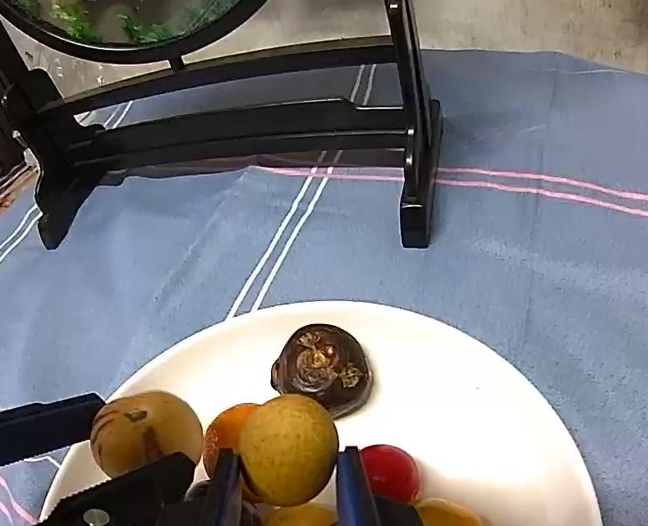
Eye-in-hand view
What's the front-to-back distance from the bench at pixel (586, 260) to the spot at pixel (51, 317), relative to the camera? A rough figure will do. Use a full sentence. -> Relative to the bench at pixel (586, 260), the spot at pixel (51, 317) is further back by 8 cm.
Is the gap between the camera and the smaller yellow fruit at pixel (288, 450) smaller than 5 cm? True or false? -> False
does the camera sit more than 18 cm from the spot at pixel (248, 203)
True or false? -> True
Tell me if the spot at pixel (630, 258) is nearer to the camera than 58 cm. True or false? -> True
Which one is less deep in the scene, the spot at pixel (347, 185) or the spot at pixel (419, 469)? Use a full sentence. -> For the spot at pixel (347, 185) versus the spot at pixel (419, 469), closer to the camera is the spot at pixel (419, 469).
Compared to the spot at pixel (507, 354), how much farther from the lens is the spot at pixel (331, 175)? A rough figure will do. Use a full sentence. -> How much farther the spot at pixel (331, 175) is than the spot at pixel (507, 354) from the camera: 15 cm.
